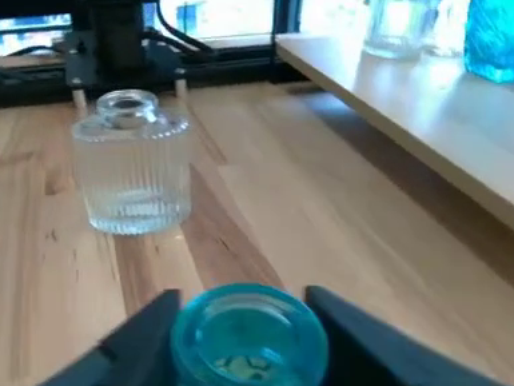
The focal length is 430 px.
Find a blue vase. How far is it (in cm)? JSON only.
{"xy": [250, 343], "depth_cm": 8.5}
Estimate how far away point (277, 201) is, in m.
0.310
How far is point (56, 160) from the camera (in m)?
0.358
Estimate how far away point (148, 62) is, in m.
0.466
